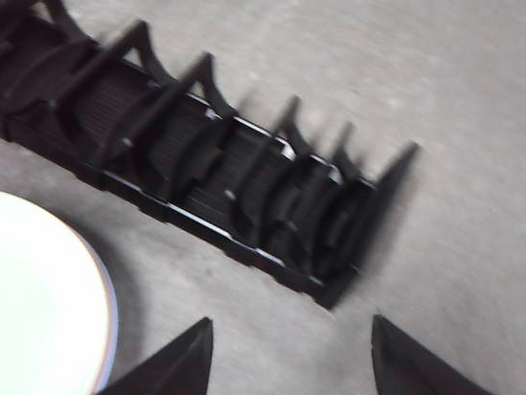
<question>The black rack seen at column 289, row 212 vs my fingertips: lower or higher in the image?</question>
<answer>higher</answer>
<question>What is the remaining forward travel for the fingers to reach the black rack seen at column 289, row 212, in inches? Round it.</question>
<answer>9</answer>
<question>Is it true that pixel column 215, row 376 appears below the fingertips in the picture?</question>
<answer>yes</answer>
